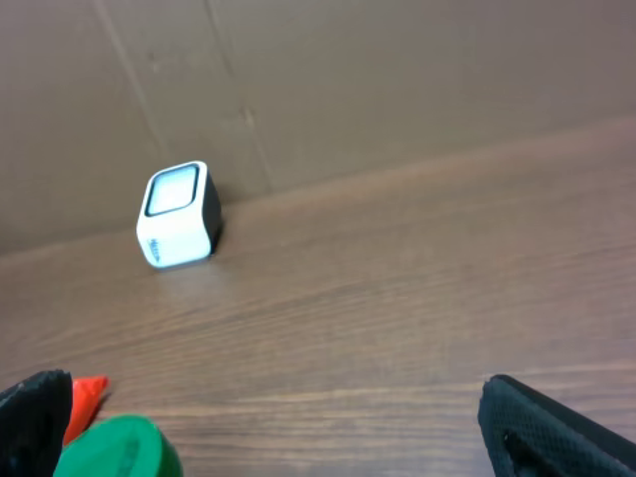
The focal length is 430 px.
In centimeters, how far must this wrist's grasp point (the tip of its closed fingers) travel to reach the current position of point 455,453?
19.5

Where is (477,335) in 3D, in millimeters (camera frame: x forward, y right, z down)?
(315, 112, 69)

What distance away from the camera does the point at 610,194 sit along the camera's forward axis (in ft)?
1.365

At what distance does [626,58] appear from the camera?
1.709 feet

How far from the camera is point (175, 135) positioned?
612 mm

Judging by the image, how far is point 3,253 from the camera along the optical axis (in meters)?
0.765

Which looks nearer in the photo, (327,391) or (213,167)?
(327,391)

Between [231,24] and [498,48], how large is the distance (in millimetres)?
324

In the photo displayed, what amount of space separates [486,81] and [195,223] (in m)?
0.394

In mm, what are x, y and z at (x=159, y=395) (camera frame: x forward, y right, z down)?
(342, -130, 129)

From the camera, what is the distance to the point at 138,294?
490 mm

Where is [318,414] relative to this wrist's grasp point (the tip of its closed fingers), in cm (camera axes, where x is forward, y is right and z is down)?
(19.7, 0.9, 8.4)

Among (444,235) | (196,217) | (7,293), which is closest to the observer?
(444,235)

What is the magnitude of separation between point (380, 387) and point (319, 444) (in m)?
0.056

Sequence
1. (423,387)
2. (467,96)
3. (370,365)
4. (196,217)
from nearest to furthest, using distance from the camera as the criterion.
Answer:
(423,387) < (370,365) < (196,217) < (467,96)

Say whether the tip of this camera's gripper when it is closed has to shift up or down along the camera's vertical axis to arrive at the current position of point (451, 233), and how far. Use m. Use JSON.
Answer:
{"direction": "up", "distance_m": 0.039}

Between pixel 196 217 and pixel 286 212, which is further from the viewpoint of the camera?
pixel 286 212

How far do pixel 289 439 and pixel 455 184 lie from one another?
34.9 cm

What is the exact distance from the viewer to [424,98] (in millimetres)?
560

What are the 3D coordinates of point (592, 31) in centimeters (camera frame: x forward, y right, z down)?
(50.9, 30.7, -23.3)

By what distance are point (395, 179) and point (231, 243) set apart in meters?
0.226

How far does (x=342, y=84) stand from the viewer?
1.828ft

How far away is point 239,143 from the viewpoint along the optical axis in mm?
609

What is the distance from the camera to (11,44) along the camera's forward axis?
0.564 m

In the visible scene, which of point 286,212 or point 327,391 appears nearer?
point 327,391

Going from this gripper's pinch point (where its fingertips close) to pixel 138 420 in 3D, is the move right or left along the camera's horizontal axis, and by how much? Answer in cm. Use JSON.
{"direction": "left", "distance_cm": 8.3}

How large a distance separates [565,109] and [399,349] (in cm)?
41.2
